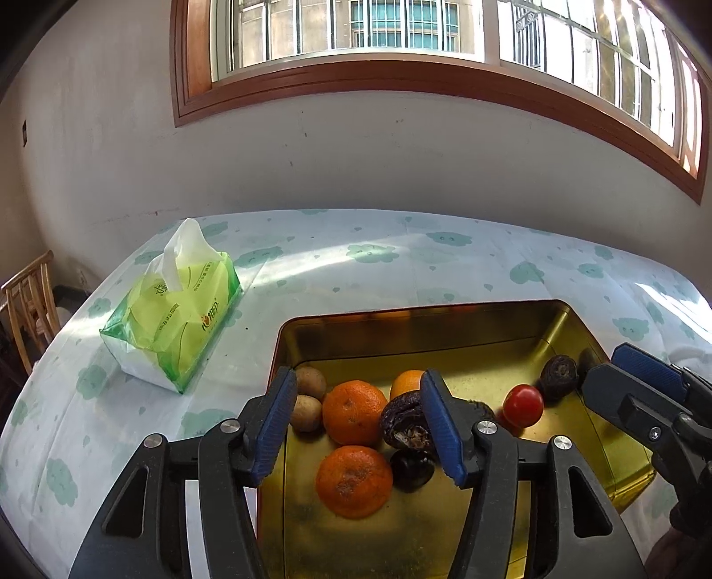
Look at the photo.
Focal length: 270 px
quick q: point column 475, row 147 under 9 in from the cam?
Nope.
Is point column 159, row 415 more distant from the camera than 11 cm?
Yep.
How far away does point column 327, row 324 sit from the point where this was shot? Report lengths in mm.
186 mm.
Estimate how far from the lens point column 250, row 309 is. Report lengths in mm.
263 mm.
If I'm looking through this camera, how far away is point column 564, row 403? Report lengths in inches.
6.6 in.
